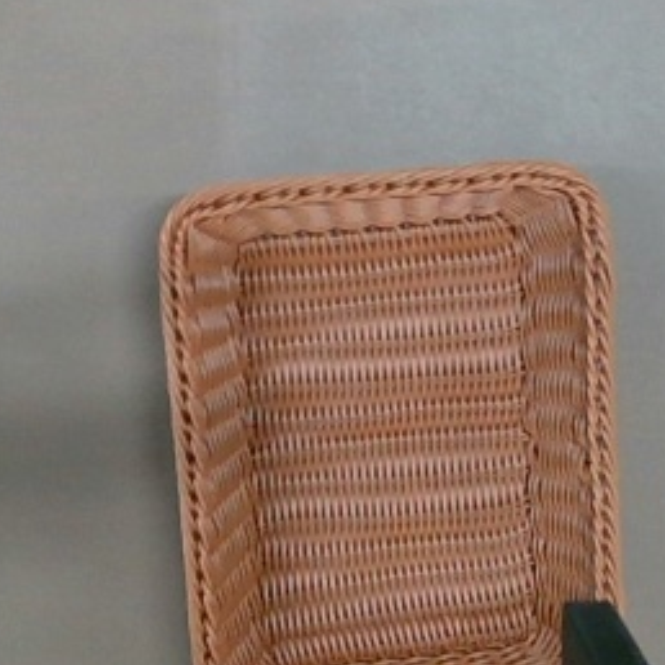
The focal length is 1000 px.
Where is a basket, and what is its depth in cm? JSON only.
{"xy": [390, 338], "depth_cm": 59.7}
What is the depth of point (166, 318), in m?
0.543
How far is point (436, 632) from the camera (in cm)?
61.5
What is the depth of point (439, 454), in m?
0.604
